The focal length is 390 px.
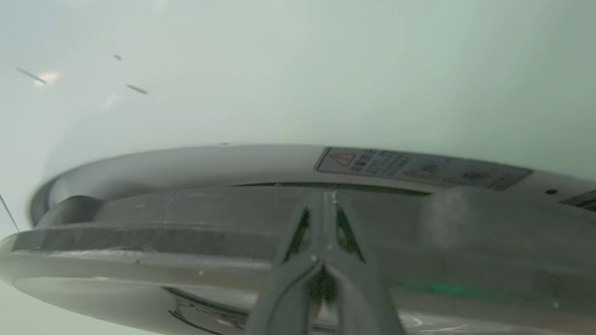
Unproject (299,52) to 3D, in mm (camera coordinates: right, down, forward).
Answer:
(0, -28, 97)

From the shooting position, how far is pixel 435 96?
4.05 inches

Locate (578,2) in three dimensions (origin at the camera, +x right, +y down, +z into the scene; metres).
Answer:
(0.055, -0.033, 0.075)

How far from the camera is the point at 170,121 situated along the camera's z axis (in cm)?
12.7

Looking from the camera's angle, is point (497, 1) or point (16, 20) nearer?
point (497, 1)

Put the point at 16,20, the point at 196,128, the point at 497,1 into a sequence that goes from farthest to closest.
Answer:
the point at 196,128 > the point at 16,20 > the point at 497,1

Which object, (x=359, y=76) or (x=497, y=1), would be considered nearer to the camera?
(x=497, y=1)

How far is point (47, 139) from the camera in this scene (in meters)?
0.148

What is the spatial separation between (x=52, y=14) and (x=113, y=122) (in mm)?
42

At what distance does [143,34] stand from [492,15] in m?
0.080

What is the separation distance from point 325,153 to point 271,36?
0.142ft

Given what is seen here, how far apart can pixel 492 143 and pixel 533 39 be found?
39 millimetres

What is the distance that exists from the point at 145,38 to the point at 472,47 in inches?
3.06

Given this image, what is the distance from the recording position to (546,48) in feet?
0.281

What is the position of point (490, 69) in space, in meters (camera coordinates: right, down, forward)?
(0.046, -0.024, 0.093)

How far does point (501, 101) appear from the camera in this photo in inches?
3.98

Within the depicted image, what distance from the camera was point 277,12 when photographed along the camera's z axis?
0.087 m

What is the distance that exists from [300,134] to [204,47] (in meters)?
0.039

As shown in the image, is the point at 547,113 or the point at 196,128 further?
the point at 196,128

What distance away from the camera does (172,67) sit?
4.21 inches

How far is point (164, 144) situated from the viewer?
14.0cm

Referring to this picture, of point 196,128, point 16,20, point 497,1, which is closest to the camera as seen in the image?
point 497,1

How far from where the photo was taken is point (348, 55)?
0.312ft
